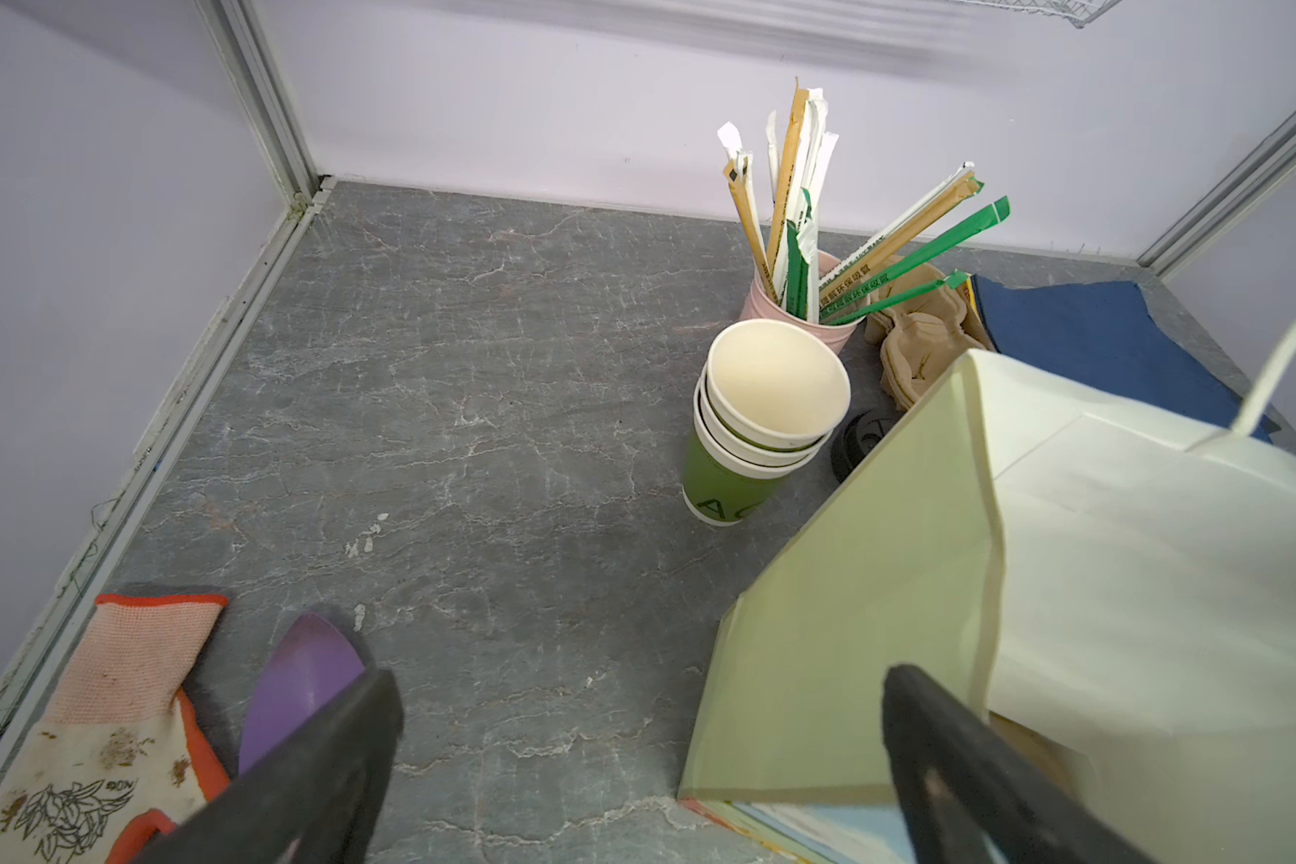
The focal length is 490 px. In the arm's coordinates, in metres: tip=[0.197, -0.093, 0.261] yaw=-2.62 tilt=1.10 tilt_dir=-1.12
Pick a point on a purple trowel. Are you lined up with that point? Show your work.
Purple trowel: pixel (313, 665)
Where the gripper would land if lowered straight down: (569, 777)
Error right in the image: about -0.162 m
Error up in the image: about 0.054 m
Image right, in the arm's axes = (cos(yaw), sin(yaw)) = (cos(-2.62), sin(-2.62)) = (-0.867, -0.498)
Image up, in the arm's axes = (-sin(yaw), cos(yaw)) = (0.498, -0.867)
Move = error right * image right + error up * image up = -0.162 * (-0.867, -0.498) + 0.054 * (0.498, -0.867) = (0.167, 0.034) m
New position = tip + move = (0.197, -0.093) + (0.167, 0.034) = (0.364, -0.059) m
Length of the move = sqrt(0.167^2 + 0.034^2) = 0.170 m
Lined up (within 0.02 m)? 0.170 >= 0.02, so no
